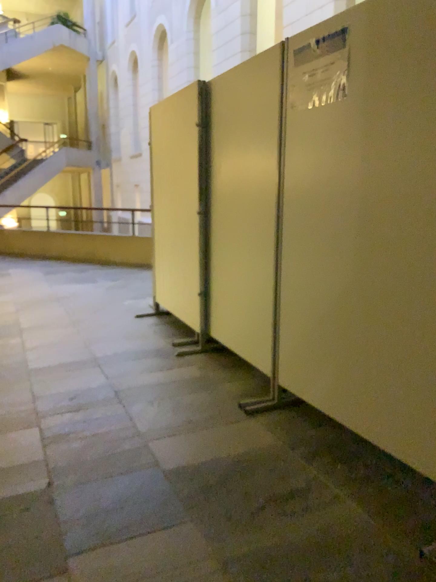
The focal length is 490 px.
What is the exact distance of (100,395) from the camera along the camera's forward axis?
289 centimetres

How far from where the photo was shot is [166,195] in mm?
4184

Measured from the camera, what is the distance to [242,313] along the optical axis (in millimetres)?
3107

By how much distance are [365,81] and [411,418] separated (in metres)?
1.33

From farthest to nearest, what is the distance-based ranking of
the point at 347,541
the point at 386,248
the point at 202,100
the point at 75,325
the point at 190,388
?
1. the point at 75,325
2. the point at 202,100
3. the point at 190,388
4. the point at 386,248
5. the point at 347,541

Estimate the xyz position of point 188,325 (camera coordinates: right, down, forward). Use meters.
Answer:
(-0.23, 0.33, 3.94)

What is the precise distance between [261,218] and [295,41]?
3.02 feet

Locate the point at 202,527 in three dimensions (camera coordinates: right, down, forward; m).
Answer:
(-0.05, 0.87, 1.75)

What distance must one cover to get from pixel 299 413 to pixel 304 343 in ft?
1.42

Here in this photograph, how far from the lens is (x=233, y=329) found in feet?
10.7

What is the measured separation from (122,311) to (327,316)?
2.92 metres

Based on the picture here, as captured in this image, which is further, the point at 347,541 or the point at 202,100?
the point at 202,100

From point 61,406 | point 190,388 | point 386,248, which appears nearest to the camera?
point 386,248

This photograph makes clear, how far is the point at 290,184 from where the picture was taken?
2.47 metres

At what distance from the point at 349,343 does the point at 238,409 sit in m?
0.84

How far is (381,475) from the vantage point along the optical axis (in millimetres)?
2094

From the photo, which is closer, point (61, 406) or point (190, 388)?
point (61, 406)

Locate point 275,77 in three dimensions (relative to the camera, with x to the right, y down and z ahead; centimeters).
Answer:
(30, -107, 253)

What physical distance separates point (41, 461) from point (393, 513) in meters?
1.50

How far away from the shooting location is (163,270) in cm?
444

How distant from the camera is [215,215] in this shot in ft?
11.0

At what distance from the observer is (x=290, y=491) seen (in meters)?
1.97

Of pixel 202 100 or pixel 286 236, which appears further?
pixel 202 100
